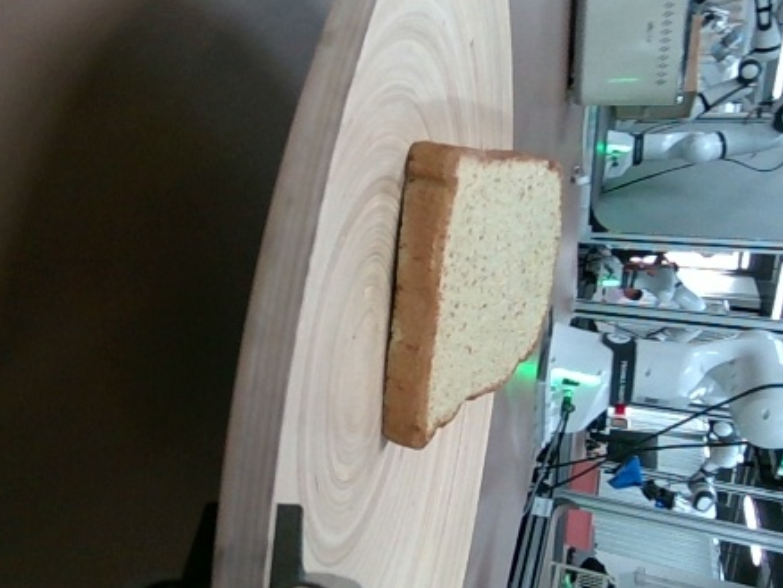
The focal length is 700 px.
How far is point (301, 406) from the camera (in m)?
0.170
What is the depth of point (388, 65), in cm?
19.2
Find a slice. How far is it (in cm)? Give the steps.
Pixel: (478, 285)
Opposite edges: (459, 413), (489, 150)
Apparent span = √((489 - 459)² + (413 - 150)²) = 265 px
True span ≈ 10.0 cm
Depth = focal length × true span / apparent span = 700 × 10.0 / 265 = 26.4 cm
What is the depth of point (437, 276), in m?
0.225
